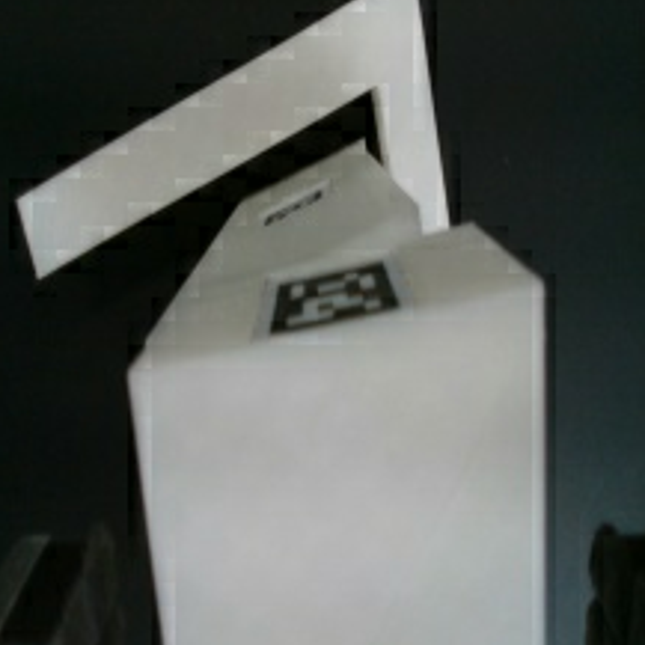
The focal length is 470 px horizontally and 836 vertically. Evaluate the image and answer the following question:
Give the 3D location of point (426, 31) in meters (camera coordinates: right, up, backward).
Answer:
(0.048, 0.075, -0.215)

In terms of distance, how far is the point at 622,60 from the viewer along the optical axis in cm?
21.7

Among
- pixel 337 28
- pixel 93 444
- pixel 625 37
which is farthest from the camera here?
pixel 93 444

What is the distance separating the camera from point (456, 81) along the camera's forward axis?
21.8cm

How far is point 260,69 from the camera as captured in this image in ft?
0.623

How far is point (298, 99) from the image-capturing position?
0.630 feet

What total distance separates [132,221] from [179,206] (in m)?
0.032

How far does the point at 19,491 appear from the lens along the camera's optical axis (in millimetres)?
246

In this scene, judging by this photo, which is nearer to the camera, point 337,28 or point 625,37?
point 337,28

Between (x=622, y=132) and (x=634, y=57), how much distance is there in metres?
0.019

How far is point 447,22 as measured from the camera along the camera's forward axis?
0.704ft

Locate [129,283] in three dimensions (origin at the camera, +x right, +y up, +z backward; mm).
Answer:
(-94, 11, -230)

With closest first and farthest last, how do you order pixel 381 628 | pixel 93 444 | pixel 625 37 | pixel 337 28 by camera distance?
pixel 381 628
pixel 337 28
pixel 625 37
pixel 93 444

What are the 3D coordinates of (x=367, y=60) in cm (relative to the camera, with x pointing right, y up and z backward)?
(1.8, 6.0, -19.2)

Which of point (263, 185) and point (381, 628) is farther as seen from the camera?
point (263, 185)

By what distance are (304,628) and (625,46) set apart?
0.226m

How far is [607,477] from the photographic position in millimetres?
248

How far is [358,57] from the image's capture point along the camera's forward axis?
0.191 meters

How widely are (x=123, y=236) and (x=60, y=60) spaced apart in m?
0.051

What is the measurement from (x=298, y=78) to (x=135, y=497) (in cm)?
15.1

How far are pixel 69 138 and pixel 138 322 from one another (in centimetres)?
5.7

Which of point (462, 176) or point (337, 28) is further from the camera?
point (462, 176)

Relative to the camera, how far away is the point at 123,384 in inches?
9.38
